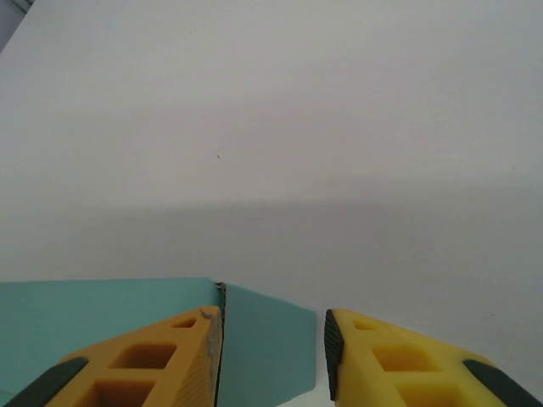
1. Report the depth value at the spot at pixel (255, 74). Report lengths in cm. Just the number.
28.9
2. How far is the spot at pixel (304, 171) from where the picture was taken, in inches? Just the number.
9.0
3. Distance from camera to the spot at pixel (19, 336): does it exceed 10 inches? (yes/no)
No.
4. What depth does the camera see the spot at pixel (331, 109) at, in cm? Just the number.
24.3
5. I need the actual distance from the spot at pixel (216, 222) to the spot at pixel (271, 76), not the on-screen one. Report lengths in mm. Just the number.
134
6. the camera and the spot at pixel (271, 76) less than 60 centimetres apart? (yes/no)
Yes.
